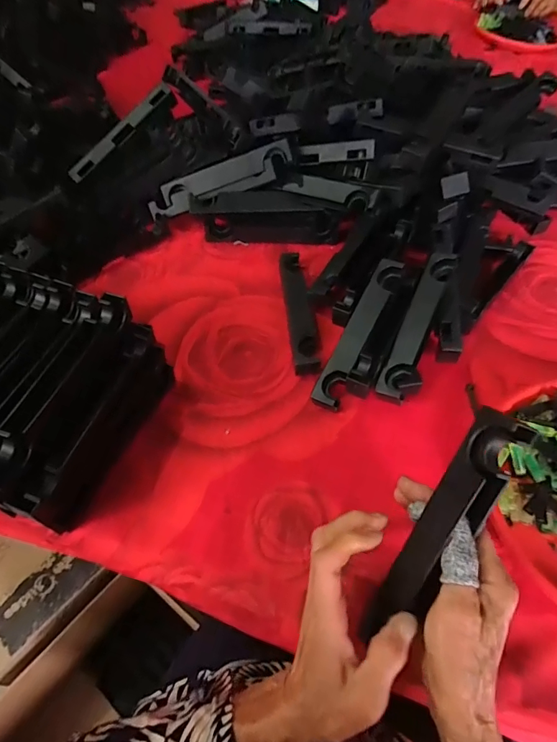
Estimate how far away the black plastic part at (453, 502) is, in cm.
30.2
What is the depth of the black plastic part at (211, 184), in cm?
62.7
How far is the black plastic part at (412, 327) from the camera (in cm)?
49.5
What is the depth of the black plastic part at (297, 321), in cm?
55.5
